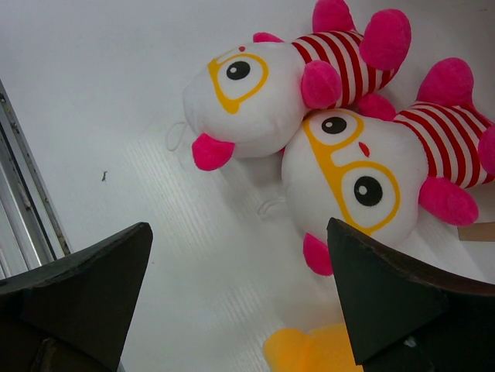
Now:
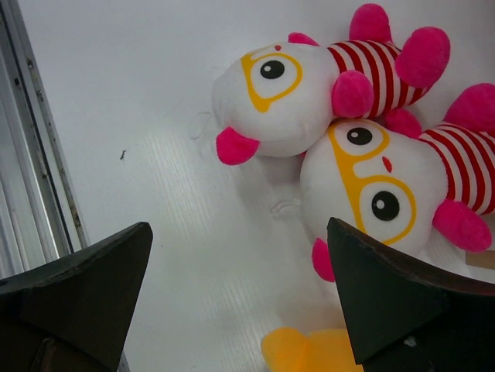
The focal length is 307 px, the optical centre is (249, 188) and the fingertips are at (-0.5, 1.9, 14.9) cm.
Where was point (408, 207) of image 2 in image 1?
[391, 189]
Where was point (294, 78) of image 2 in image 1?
[261, 75]
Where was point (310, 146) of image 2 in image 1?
[287, 141]
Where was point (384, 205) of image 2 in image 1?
[367, 191]
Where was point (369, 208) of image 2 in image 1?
[352, 195]
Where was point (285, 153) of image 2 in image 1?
[262, 152]
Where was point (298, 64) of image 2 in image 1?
[263, 62]
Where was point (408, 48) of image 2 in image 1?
[370, 32]
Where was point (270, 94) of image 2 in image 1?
[238, 95]
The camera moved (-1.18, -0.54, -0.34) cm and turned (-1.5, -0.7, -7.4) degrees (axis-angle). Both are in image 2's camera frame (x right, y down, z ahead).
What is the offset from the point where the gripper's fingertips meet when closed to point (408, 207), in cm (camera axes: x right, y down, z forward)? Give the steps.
In image 1: (391, 189)
Lens distortion: small, but the shift is too small to rely on once the turn is undone
Estimated depth ~ 22.2 cm
Right of the camera ~ 11.7 cm
Down from the camera ~ 1.4 cm
Offset = (right, down, depth) - fingertips = (11.7, 1.4, 22.2) - (-0.5, 1.9, 14.9) = (12.2, -0.5, 7.3) cm
Is that point where the fingertips would close? no
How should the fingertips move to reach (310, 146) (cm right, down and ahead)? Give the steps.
In image 1: (287, 141)
Lens distortion: small
Without the rotation = (287, 141) rotated by (1.5, 0.7, 7.4) degrees = (297, 138)
Disparity in x = 297 - 310 = -13 px
Pixels from centre = 297 - 249 = 48 px
Depth = (focal length * move right - pixels from centre * move ahead) / disparity = (307 * (-1.18) - 48 * (-0.34)) / (-13) = (-362.26 - (-16.32)) / (-13) = -345.94 / (-13) = 26.6 cm
Right of the camera = (x - centre x) * depth / focal length = (310 - 249) * 26.6 / 307 = 5.3 cm
Down from the camera = (y - centre y) * depth / focal length = (146 - 188) * 26.6 / 307 = -3.6 cm
Offset = (right, down, depth) - fingertips = (5.3, -3.6, 26.6) - (-0.5, 1.9, 14.9) = (5.8, -5.5, 11.7) cm
Is that point where the fingertips would close? no
